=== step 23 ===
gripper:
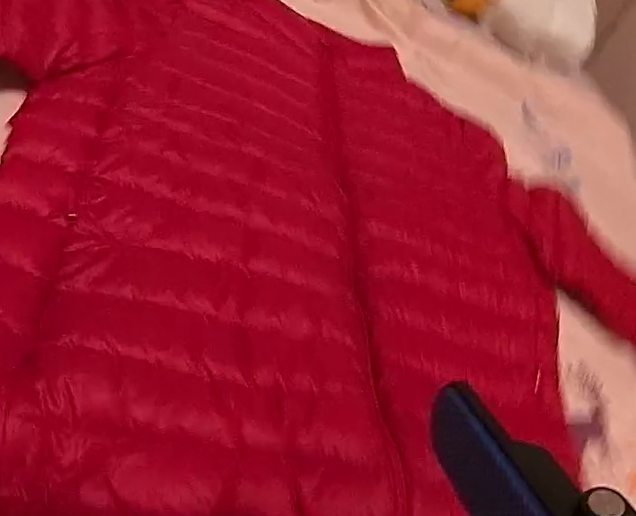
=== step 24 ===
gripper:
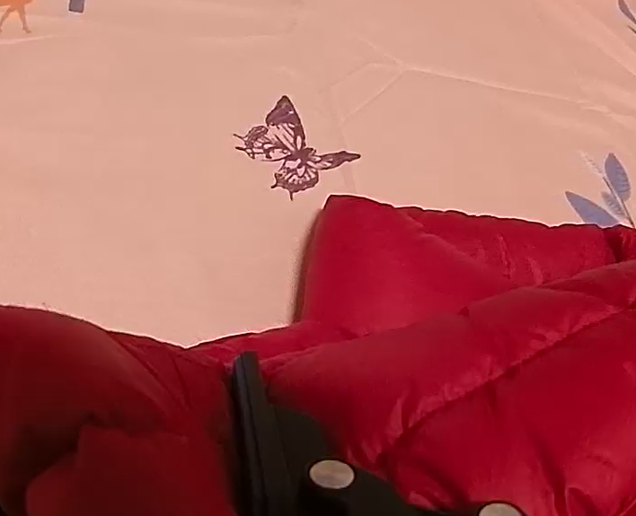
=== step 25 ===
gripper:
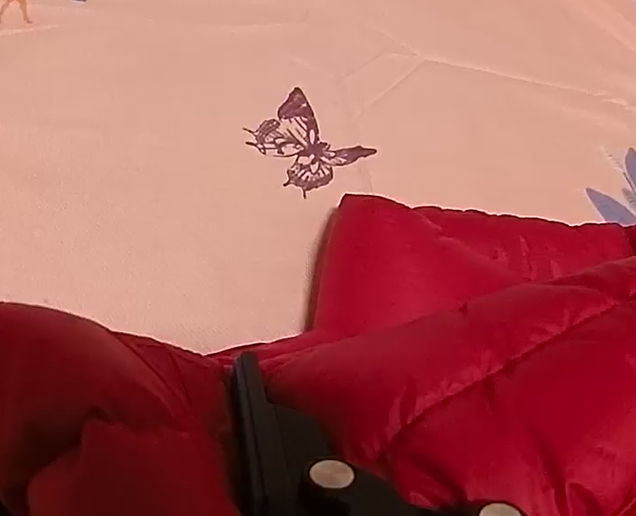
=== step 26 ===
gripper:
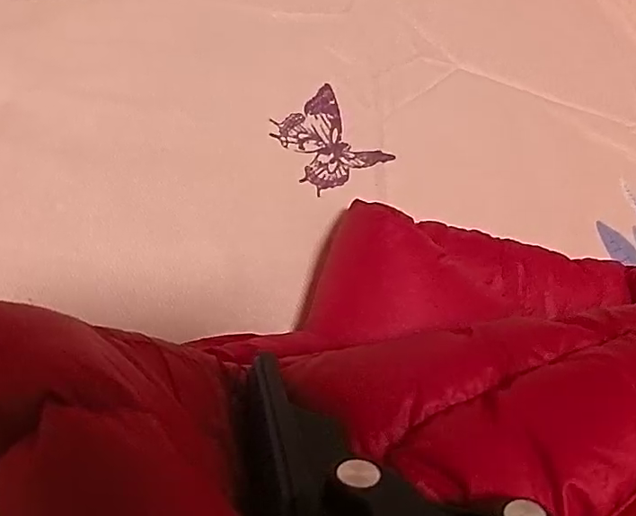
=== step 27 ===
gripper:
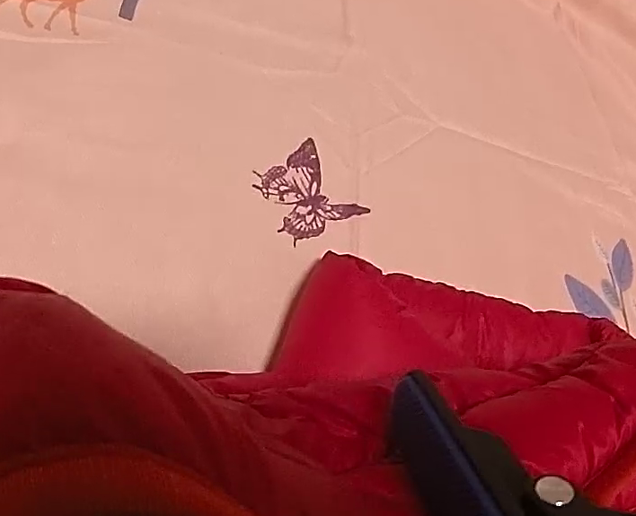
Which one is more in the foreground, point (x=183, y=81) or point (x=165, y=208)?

point (x=165, y=208)

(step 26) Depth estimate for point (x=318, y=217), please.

roughly 22.7 centimetres

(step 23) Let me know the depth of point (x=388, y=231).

roughly 39.4 centimetres

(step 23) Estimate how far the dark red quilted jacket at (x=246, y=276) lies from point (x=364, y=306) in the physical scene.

roughly 8.2 centimetres

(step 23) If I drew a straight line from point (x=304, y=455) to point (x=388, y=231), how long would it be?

roughly 19.0 centimetres

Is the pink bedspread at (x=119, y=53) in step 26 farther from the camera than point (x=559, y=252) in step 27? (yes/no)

no

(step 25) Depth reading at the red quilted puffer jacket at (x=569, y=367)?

roughly 12.4 centimetres

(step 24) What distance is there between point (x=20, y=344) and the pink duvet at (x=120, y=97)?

roughly 18.2 centimetres

